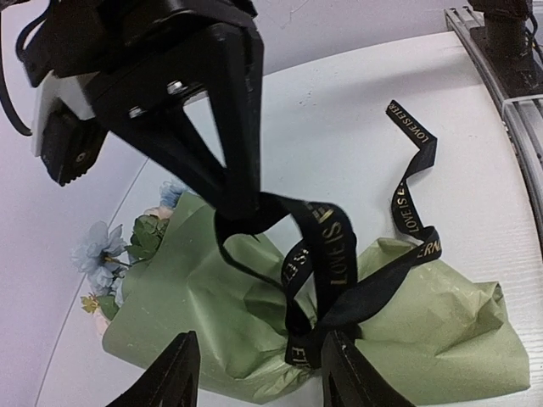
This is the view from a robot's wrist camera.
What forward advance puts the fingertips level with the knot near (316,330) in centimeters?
roughly 4.4cm
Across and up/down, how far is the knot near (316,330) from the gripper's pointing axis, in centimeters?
right 3.0cm and down 4.8cm
